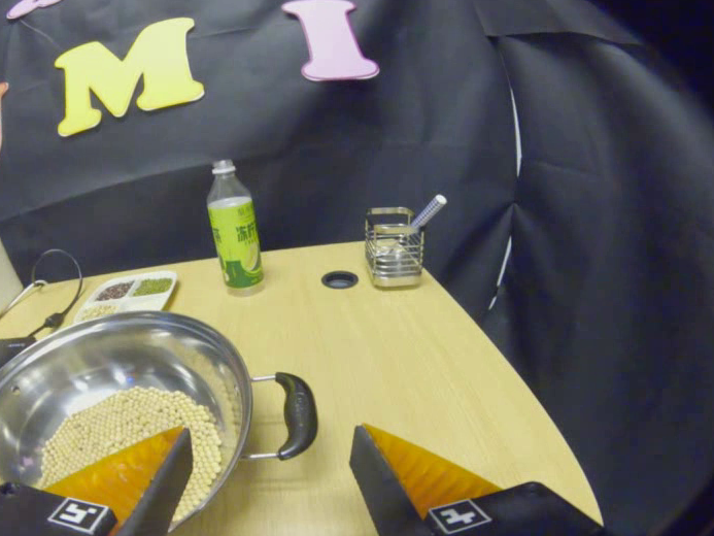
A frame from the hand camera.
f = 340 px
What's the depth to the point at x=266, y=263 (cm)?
Close to 55.8 centimeters.
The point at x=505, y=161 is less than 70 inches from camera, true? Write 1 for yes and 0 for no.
1
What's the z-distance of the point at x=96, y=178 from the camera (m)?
Close to 0.534 meters.
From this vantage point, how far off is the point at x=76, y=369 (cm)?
Depth: 22.9 centimeters.
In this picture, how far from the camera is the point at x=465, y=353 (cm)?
Estimated at 34.2 centimeters.
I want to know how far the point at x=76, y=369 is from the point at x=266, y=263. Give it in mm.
About 371 millimeters, straight-line.
